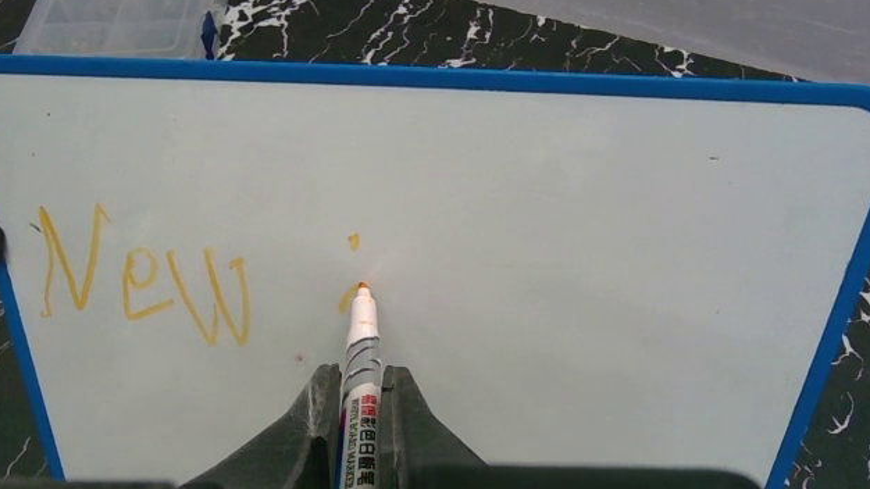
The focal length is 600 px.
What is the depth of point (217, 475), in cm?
8.2
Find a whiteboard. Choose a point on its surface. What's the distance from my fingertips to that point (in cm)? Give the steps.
Where the fingertips would meet: at (363, 380), depth ≈ 14.9 cm
Whiteboard: at (605, 232), depth ≈ 18.9 cm
Ahead = object depth - fingertip depth = 18.9 - 14.9 = 4.0 cm
Right of the fingertips ≈ 7.4 cm
Down from the fingertips ≈ -4.2 cm
Straight-line distance = sqrt(ahead^2 + right^2 + down^2) = sqrt(4.0^2 + 7.4^2 + (-4.2)^2) = 9.4 cm
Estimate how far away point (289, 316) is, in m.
0.215
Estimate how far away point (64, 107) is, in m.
0.190
